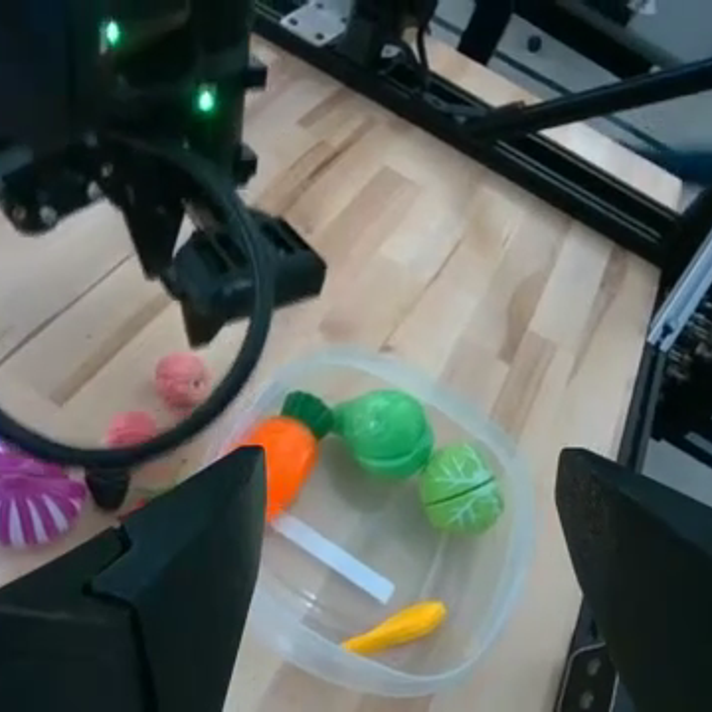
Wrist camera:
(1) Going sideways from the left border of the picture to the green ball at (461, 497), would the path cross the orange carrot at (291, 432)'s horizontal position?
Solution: yes
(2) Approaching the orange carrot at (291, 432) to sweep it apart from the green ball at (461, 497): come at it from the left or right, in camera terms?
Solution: right
